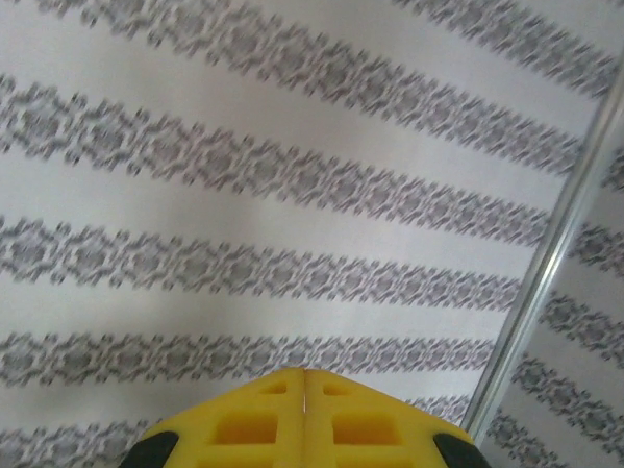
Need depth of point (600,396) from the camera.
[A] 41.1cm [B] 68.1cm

B

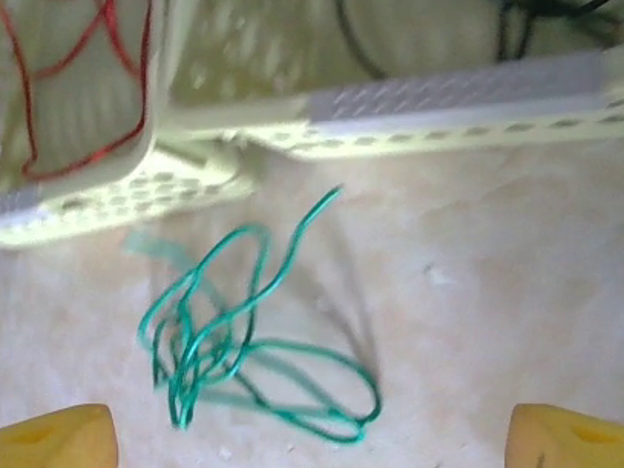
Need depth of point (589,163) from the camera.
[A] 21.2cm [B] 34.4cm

A

